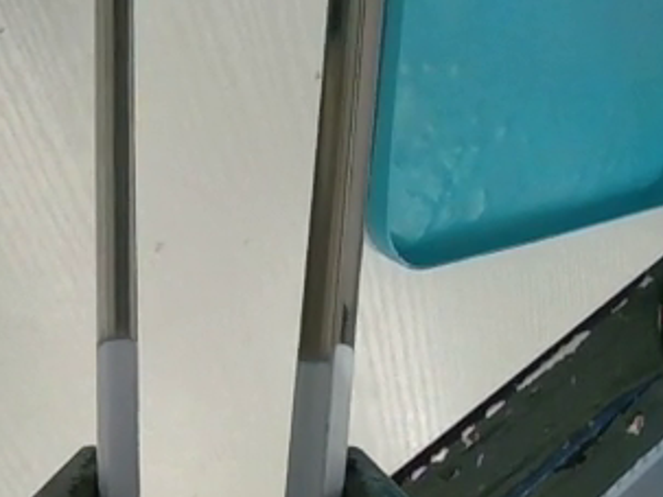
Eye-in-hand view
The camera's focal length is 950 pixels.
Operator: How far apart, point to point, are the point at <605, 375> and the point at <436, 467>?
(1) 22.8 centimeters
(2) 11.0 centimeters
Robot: 2
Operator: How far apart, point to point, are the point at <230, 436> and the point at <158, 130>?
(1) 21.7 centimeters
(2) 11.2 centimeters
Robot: 2
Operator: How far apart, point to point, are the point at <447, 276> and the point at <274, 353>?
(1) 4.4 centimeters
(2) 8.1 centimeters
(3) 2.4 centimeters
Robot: 2
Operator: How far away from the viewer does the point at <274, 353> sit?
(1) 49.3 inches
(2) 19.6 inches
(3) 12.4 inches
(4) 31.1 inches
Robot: 3
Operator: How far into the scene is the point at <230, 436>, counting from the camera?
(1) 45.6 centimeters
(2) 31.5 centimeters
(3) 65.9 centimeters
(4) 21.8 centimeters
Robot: 2
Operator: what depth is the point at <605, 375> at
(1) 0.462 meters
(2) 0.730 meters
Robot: 1
